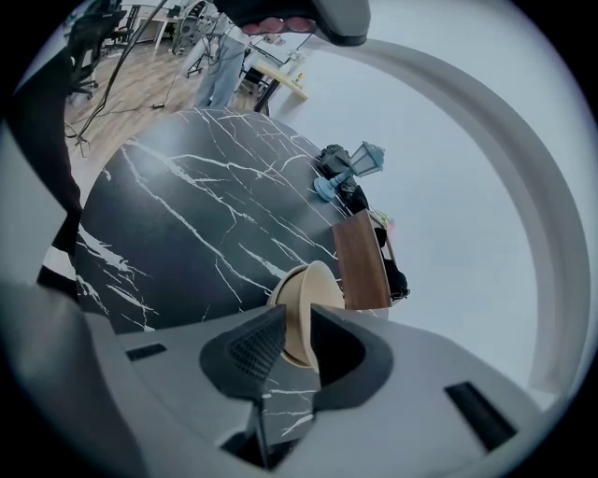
range to the brown wooden box @ (363, 262): 10.2 inches
range to the black marble table @ (187, 215): 5.6 inches
range to the spot at pixel (395, 275): 9.9 inches
